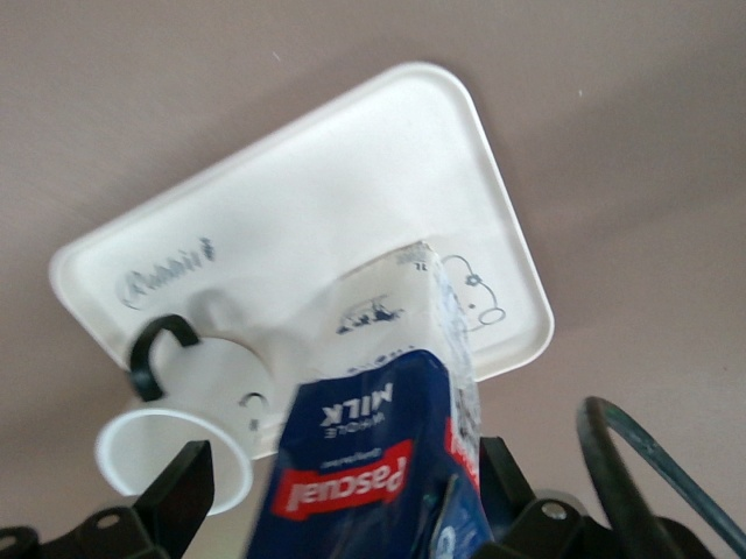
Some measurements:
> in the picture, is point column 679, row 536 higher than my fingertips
No
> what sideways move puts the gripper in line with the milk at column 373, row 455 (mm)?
Right by 10 millimetres
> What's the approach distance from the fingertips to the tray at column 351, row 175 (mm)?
126 millimetres
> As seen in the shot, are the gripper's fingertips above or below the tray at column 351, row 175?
Below
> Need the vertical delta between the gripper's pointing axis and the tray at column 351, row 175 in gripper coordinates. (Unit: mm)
Up by 111 millimetres
